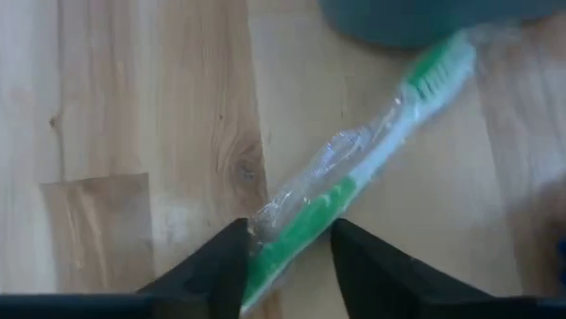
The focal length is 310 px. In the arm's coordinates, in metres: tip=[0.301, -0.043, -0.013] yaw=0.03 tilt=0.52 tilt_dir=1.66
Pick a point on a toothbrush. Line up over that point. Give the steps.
Toothbrush: at (431, 84)
Going straight down, the gripper lands at: (294, 226)
Error right in the picture ≈ 0.054 m
Error up in the picture ≈ 0.052 m
Picture right, in the arm's axes = (cos(yaw), sin(yaw)) = (cos(0.03), sin(0.03)) = (1.000, 0.030)
Picture up, in the arm's axes = (-sin(yaw), cos(yaw)) = (-0.030, 1.000)
Move = error right * picture right + error up * picture up = 0.054 * (1.000, 0.030) + 0.052 * (-0.030, 1.000) = (0.052, 0.054) m
Goal = tip + move = (0.301, -0.043) + (0.052, 0.054) = (0.353, 0.011) m
Length of the move = sqrt(0.052^2 + 0.054^2) = 0.075 m
Lined up before moving (within 0.02 m)? 0.075 >= 0.02, so no
